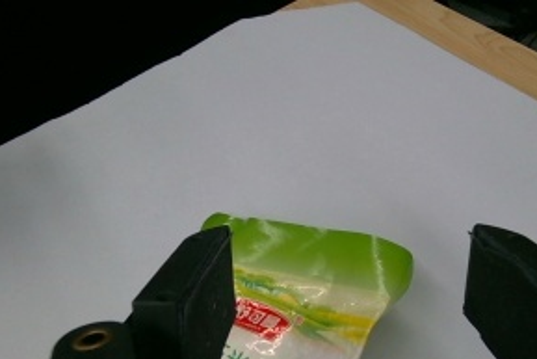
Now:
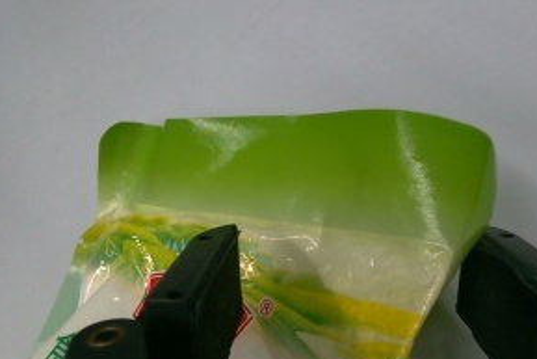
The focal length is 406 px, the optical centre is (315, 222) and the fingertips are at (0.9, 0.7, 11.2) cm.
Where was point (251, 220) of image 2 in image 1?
[294, 276]
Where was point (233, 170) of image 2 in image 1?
[283, 249]
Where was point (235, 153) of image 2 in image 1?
[284, 241]
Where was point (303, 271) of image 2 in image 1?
[320, 303]
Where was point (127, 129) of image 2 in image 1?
[220, 216]
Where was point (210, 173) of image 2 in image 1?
[270, 249]
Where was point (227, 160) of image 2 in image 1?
[280, 244]
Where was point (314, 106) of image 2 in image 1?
[328, 219]
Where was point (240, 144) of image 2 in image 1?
[288, 237]
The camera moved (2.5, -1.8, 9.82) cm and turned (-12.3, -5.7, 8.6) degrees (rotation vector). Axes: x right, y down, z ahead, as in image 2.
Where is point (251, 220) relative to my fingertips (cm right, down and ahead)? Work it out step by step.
In image 1: (294, 276)
Lens distortion: small
With the camera's turn undone = (294, 276) rotated by (12.3, 5.7, -8.6) degrees = (336, 188)
Parallax in x = 336 - 251 = 85 px
Pixels from centre = 336 - 315 = 21 px
Depth = (focal length · move right - pixels from centre · move ahead) / parallax = (406 · 2.5 - 21 · 9.82) / 85 = (1015 - 206.22) / 85 = 808.78 / 85 = 9.5 cm
Right of the camera = (x - centre x) · depth / focal length = (251 - 315) · 9.5 / 406 = -1.5 cm
Down from the camera = (y - centre y) · depth / focal length = (220 - 222) · 9.5 / 406 = 0.0 cm
From the fingertips = (right, down, depth) - fingertips = (-1.5, 0.0, 9.5) - (0.9, 0.7, 11.2) = (-2.4, -0.7, -1.7) cm
Would the fingertips close on that exact spot? maybe
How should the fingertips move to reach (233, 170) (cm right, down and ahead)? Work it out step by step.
In image 1: (283, 249)
Lens distortion: small
With the camera's turn undone = (283, 249) rotated by (12.3, 5.7, -8.6) degrees = (321, 163)
Parallax in x = 321 - 233 = 88 px
Pixels from centre = 321 - 315 = 6 px
Depth = (focal length · move right - pixels from centre · move ahead) / parallax = (406 · 2.5 - 6 · 9.82) / 88 = (1015 - 58.92) / 88 = 956.08 / 88 = 10.9 cm
Right of the camera = (x - centre x) · depth / focal length = (233 - 315) · 10.9 / 406 = -2.2 cm
Down from the camera = (y - centre y) · depth / focal length = (170 - 222) · 10.9 / 406 = -1.4 cm
From the fingertips = (right, down, depth) - fingertips = (-2.2, -1.4, 10.9) - (0.9, 0.7, 11.2) = (-3.1, -2.1, -0.3) cm
Would the fingertips close on that exact spot? no
